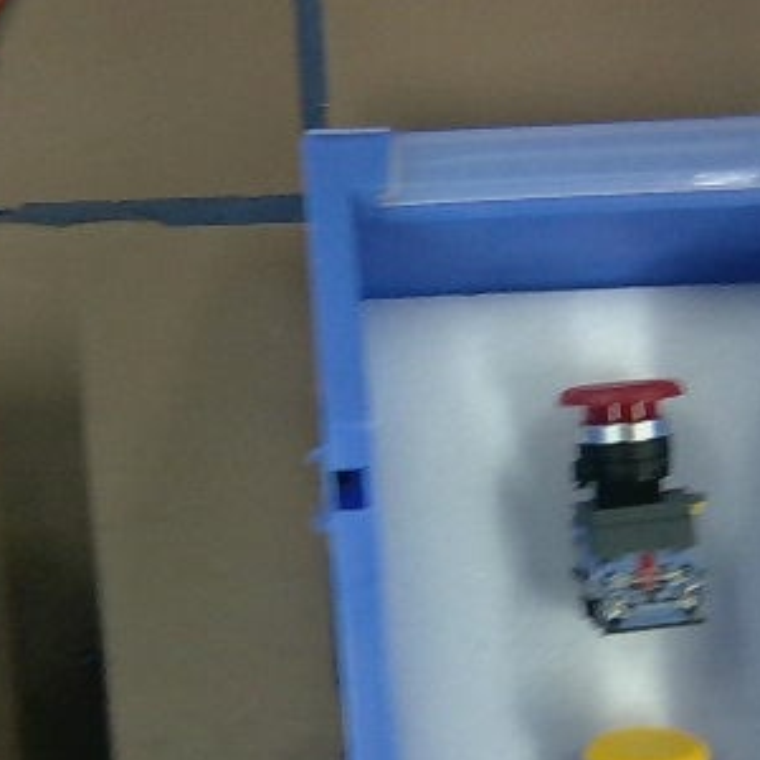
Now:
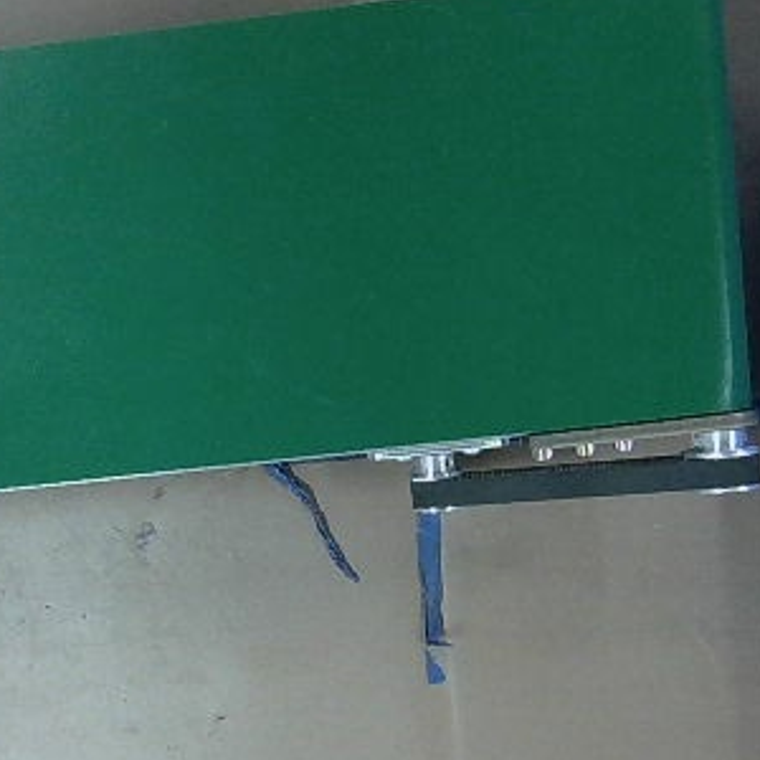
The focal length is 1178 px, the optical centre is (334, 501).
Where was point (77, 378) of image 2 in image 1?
out of view
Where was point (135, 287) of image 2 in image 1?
out of view
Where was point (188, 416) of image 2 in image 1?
out of view
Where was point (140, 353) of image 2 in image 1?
out of view
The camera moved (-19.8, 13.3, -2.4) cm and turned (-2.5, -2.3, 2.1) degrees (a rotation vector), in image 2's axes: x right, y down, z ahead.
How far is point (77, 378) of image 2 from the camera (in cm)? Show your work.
Same point in image 1: out of view, so can't triangulate
Estimated depth ≈ 41.2 cm
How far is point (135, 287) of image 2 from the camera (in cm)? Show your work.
Same point in image 1: out of view, so can't triangulate
Estimated depth ≈ 40.8 cm
